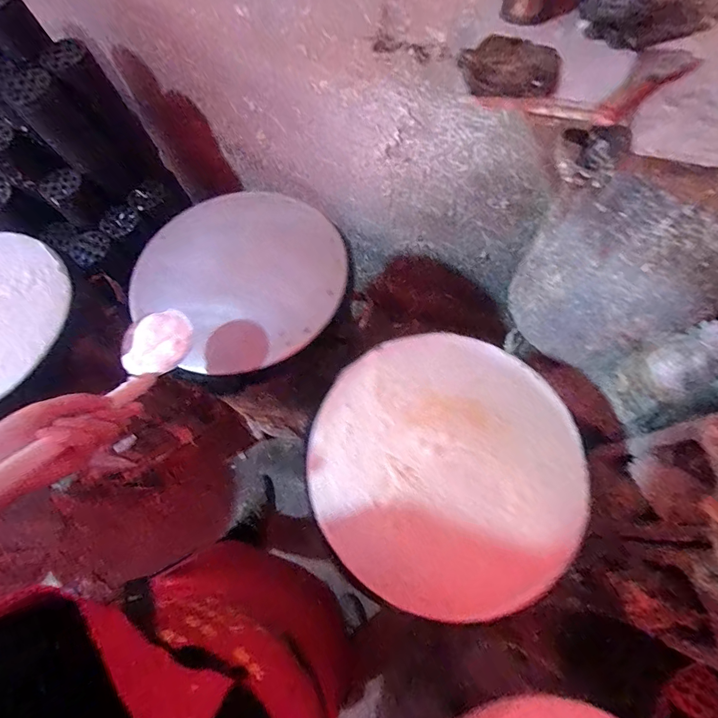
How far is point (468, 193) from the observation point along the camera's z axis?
1.012 metres

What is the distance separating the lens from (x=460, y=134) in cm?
89.1

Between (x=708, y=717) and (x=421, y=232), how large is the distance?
50.15 inches

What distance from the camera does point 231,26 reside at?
2.765 ft

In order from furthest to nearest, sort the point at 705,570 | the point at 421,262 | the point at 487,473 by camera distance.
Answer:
the point at 421,262, the point at 705,570, the point at 487,473

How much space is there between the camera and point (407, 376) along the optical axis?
578 millimetres

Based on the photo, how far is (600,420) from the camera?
84.3 cm

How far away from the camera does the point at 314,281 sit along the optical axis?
643mm

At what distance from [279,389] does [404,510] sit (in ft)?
1.181

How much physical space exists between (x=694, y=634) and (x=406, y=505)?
2.056 ft

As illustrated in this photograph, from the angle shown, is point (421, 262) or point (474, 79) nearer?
point (474, 79)

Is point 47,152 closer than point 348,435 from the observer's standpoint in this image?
No

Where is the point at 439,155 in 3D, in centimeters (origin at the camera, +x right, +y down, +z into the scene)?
(19.9, -50.5, 95.1)

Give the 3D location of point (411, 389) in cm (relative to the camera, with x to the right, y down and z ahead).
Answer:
(7.8, 4.5, 57.1)

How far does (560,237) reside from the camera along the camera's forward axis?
0.717m

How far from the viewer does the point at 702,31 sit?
0.577 meters

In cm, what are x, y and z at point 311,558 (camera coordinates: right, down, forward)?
(-14.6, 61.5, 118.6)

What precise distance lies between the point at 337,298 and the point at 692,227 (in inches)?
20.15

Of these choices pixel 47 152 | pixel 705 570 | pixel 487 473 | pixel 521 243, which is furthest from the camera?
pixel 521 243

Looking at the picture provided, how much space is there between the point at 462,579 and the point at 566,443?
9.21 inches

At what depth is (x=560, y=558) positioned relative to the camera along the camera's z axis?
0.472 m

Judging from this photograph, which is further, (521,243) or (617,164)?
(521,243)

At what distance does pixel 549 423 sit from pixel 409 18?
30.67 inches
